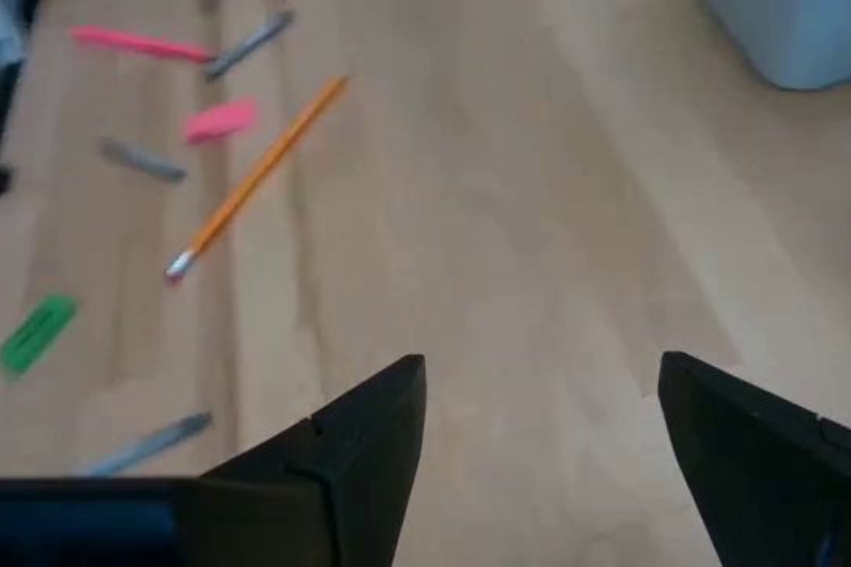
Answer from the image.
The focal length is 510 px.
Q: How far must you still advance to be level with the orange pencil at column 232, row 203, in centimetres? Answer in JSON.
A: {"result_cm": 21.7}
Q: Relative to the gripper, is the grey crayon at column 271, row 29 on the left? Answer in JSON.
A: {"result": true}
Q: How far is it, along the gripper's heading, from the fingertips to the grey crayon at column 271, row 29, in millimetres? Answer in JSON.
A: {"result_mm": 349}
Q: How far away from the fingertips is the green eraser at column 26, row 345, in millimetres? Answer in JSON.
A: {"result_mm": 328}
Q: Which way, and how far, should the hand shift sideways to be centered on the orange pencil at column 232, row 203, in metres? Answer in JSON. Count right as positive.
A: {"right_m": -0.172}
